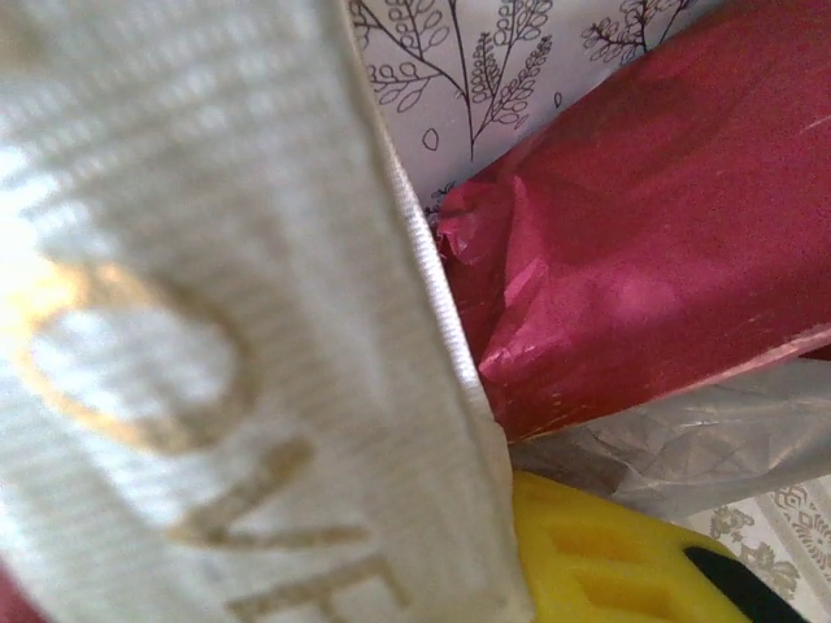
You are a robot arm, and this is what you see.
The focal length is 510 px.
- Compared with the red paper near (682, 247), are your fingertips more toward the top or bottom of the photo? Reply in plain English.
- The fingertips are nearer the bottom of the photo than the red paper near (682, 247).
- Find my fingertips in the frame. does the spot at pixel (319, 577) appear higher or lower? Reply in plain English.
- In the frame, the spot at pixel (319, 577) appears lower than the fingertips.
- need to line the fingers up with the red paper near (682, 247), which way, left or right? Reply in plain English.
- To reach the red paper near (682, 247), the hand has to go right.
